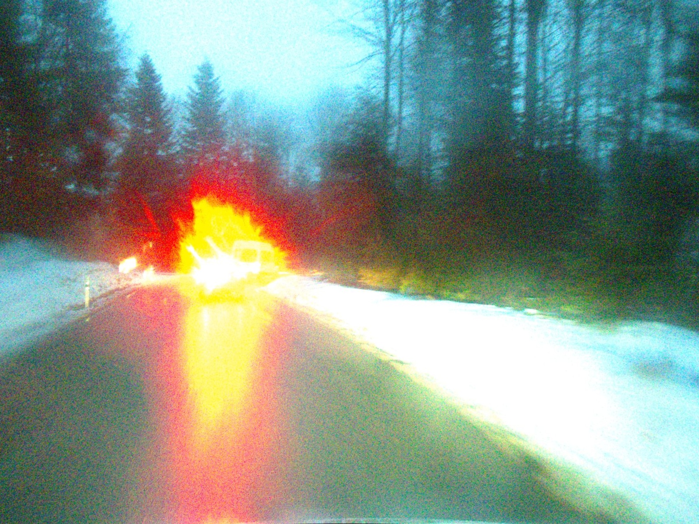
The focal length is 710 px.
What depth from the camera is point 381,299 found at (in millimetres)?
19019

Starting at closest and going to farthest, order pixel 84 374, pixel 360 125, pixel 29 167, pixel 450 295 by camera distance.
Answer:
1. pixel 84 374
2. pixel 450 295
3. pixel 29 167
4. pixel 360 125

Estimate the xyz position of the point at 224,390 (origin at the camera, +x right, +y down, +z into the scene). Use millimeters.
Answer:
(-1434, 1408, 8114)

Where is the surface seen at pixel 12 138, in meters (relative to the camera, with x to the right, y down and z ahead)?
(-14.94, -5.22, 31.15)

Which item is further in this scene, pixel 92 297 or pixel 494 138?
pixel 92 297

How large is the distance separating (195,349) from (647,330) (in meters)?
7.88

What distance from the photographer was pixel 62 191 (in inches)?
1356

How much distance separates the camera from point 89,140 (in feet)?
123

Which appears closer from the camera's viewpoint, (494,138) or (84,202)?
(494,138)

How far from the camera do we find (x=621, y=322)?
13.3m

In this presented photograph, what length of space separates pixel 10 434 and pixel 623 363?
749 cm

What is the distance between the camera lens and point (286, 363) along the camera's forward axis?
33.3 feet

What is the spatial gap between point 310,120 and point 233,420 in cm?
3173

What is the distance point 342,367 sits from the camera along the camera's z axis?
32.8 feet

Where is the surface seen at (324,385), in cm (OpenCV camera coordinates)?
(-30, 140, 842)

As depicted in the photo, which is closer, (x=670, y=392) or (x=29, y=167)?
(x=670, y=392)

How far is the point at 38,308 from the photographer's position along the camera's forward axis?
2088 cm

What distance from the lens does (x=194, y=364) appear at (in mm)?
10203

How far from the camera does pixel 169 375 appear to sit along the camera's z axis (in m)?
9.08

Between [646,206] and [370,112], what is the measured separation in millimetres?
22769

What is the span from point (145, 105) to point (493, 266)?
2581 inches

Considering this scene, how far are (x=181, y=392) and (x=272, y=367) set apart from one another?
2010 millimetres

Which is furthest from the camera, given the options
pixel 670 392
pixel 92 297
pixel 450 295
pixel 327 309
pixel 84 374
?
pixel 92 297
